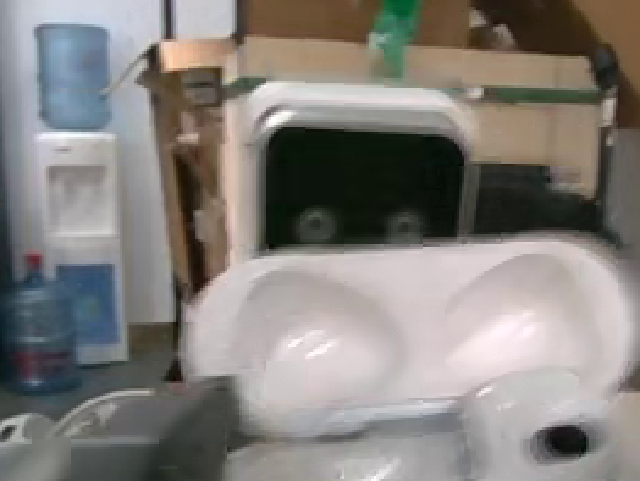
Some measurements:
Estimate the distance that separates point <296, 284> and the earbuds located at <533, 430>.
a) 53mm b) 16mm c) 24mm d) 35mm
d) 35mm
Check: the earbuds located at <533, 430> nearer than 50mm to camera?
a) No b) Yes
a) No
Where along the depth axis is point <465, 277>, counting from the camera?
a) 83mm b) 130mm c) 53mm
b) 130mm
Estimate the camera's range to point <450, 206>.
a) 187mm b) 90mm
a) 187mm
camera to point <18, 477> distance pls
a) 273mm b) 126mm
a) 273mm
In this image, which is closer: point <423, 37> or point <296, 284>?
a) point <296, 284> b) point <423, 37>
a) point <296, 284>
